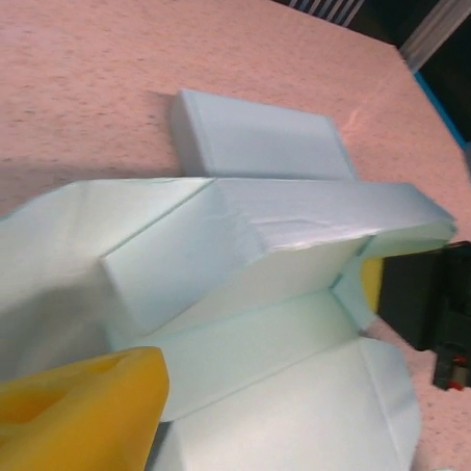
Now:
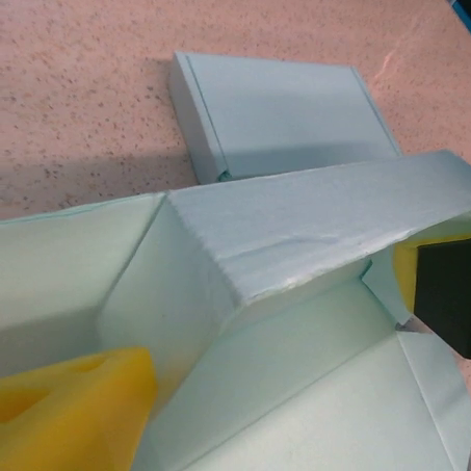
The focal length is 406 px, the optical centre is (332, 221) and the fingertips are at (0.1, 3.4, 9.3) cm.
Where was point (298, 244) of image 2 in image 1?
[303, 224]
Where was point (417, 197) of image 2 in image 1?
[382, 212]
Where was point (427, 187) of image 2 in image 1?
[390, 207]
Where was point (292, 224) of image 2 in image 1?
[299, 211]
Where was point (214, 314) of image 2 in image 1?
[241, 257]
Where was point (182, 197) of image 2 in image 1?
[225, 182]
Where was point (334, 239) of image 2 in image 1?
[327, 225]
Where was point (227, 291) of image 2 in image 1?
[255, 243]
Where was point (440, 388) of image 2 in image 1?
[393, 390]
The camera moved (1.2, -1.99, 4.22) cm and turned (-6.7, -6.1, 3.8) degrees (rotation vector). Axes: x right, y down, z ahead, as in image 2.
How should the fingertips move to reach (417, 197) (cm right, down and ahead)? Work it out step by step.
Match in image 1: (382, 212)
Lens distortion: small
Without the rotation = (382, 212) rotated by (6.7, 6.1, -3.8) degrees = (425, 159)
Disparity in y = 159 - 197 = -38 px
Pixels from centre = 159 - 221 = -62 px
Depth = (focal length * move down - pixels from centre * move ahead) / disparity = (406 * (-1.99) - (-62) * 4.22) / (-38) = (-807.94 - (-261.64)) / (-38) = -546.3 / (-38) = 14.4 cm
Right of the camera = (x - centre x) * depth / focal length = (417 - 332) * 14.4 / 406 = 3.0 cm
Down from the camera = (y - centre y) * depth / focal length = (197 - 221) * 14.4 / 406 = -0.9 cm
Offset = (right, down, depth) - fingertips = (3.0, -0.9, 14.4) - (0.1, 3.4, 9.3) = (2.9, -4.3, 5.1) cm
Is that point where the fingertips would close? no
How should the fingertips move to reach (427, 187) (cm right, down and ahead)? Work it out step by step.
Match in image 1: (390, 207)
Lens distortion: small
Without the rotation = (390, 207) rotated by (6.7, 6.1, -3.8) degrees = (433, 153)
Disparity in y = 153 - 187 = -34 px
Pixels from centre = 153 - 221 = -68 px
Depth = (focal length * move down - pixels from centre * move ahead) / disparity = (406 * (-1.99) - (-68) * 4.22) / (-34) = (-807.94 - (-286.96)) / (-34) = -520.98 / (-34) = 15.3 cm
Right of the camera = (x - centre x) * depth / focal length = (427 - 332) * 15.3 / 406 = 3.6 cm
Down from the camera = (y - centre y) * depth / focal length = (187 - 221) * 15.3 / 406 = -1.3 cm
Offset = (right, down, depth) - fingertips = (3.6, -1.3, 15.3) - (0.1, 3.4, 9.3) = (3.5, -4.7, 6.0) cm
Is that point where the fingertips would close? no
